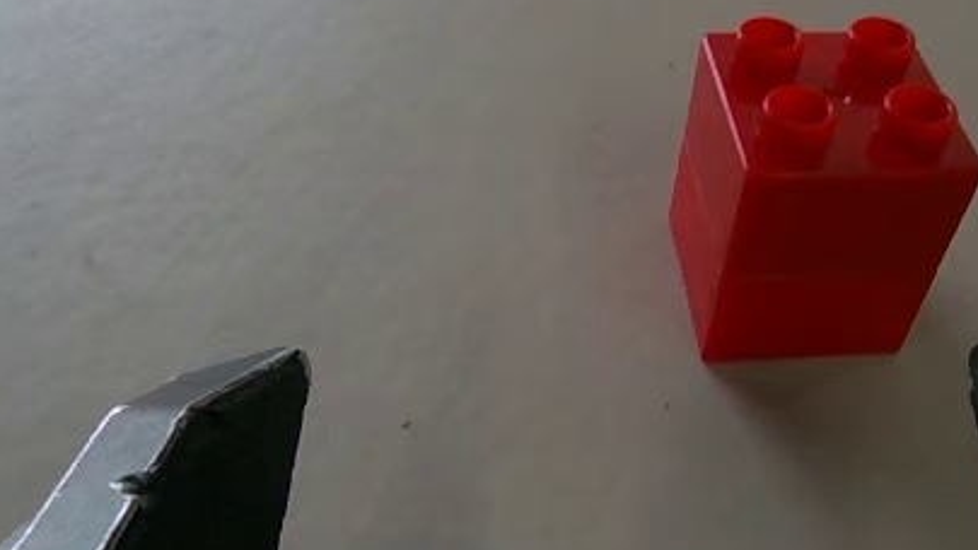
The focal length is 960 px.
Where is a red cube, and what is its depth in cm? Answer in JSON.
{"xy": [827, 179], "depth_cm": 12.1}
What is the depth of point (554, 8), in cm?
19.4
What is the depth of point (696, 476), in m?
0.130
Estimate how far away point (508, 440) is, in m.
0.131
